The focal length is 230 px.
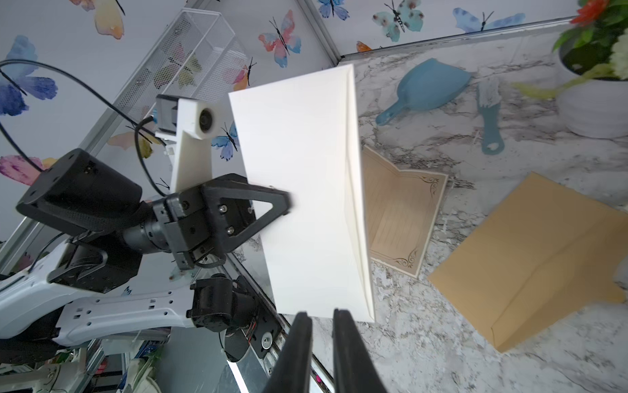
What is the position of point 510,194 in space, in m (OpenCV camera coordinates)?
(0.301, -0.002, 0.344)

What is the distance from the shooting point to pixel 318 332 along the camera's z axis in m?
0.428

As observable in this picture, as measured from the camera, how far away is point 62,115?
0.478 meters

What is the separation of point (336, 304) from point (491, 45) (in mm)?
585

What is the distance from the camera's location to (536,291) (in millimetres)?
286

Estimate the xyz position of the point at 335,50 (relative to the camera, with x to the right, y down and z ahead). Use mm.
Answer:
(81, -498, 829)

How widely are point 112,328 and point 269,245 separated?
0.364 metres

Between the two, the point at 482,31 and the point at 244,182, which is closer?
the point at 244,182

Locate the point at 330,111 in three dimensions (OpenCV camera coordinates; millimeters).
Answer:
(12, -57, 164)

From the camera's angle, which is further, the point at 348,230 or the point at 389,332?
the point at 389,332

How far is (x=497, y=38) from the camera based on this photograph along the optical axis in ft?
1.544

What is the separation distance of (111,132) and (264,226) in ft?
1.691

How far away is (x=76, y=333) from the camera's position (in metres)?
0.350

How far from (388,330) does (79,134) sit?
2.375 ft

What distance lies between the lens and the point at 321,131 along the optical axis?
170 millimetres

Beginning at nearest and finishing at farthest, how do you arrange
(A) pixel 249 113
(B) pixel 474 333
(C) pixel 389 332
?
(A) pixel 249 113 < (B) pixel 474 333 < (C) pixel 389 332

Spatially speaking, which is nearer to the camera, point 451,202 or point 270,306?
point 451,202

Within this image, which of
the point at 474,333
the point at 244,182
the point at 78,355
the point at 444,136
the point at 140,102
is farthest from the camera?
the point at 78,355

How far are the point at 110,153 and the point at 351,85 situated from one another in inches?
24.96

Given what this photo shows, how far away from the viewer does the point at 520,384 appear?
10.34 inches

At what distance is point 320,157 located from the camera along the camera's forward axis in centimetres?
17.6

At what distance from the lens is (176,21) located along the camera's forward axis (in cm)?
51.6

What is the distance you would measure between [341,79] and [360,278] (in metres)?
0.149
